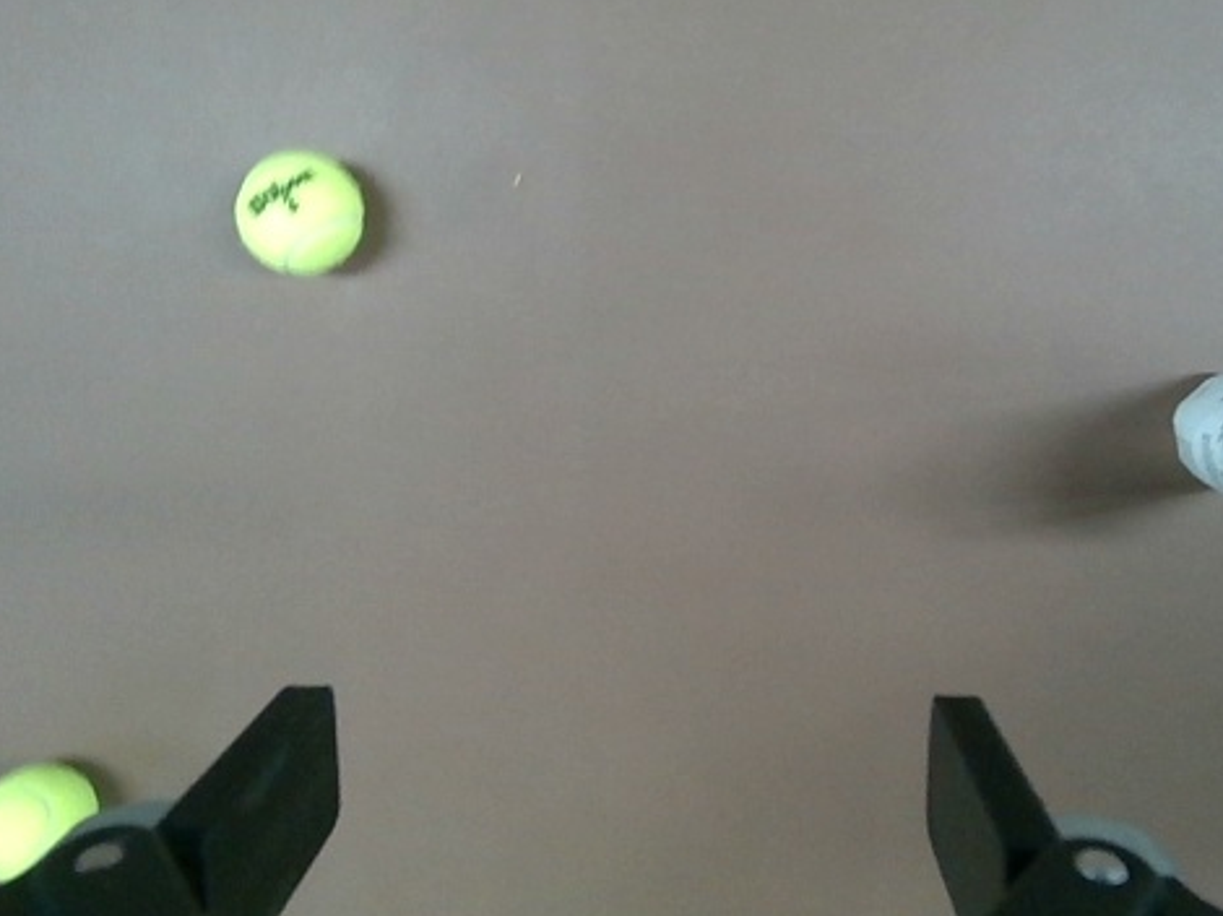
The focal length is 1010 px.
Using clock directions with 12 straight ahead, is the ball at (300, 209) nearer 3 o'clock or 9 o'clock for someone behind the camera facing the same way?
9 o'clock
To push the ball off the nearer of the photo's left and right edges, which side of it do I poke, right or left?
right
